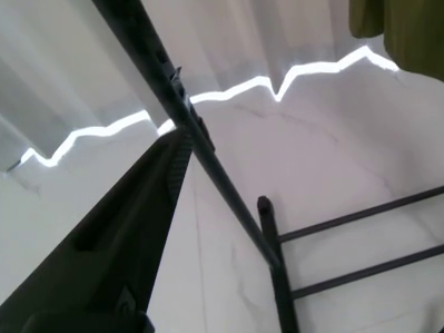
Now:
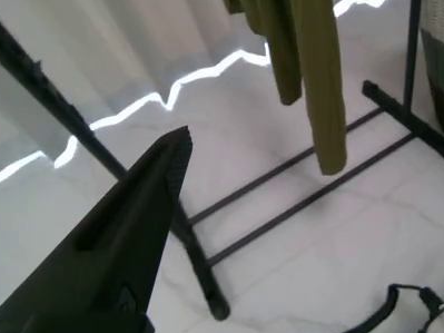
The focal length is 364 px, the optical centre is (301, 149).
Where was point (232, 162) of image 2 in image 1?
[336, 179]
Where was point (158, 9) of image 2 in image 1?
out of view
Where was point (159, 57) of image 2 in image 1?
[281, 41]
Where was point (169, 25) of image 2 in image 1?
[301, 8]
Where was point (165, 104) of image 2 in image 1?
[275, 92]
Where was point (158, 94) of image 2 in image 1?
[269, 79]
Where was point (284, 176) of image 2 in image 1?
[394, 215]
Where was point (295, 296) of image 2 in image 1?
out of view
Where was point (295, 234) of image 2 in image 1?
[396, 292]
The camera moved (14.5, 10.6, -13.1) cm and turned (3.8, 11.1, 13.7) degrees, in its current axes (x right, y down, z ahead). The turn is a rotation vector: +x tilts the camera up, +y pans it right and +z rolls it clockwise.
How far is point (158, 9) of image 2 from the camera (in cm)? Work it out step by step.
Match in image 1: out of view, so can't triangulate
Depth ≈ 119.0 cm
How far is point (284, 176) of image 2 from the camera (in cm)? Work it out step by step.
Match in image 1: (394, 215)
Lens distortion: small
Corrected for the turn = (394, 215) rotated by (-3.8, -11.1, -13.7) degrees = (338, 222)
Shift in x = 338 - 284 = 54 px
Pixels from centre = 338 - 301 = 37 px
Depth = (focal length * move right - pixels from centre * move ahead) / shift = (364 * 14.5 - 37 * (-13.1)) / 54 = (5278 - (-484.7)) / 54 = 5762.7 / 54 = 106.7 cm
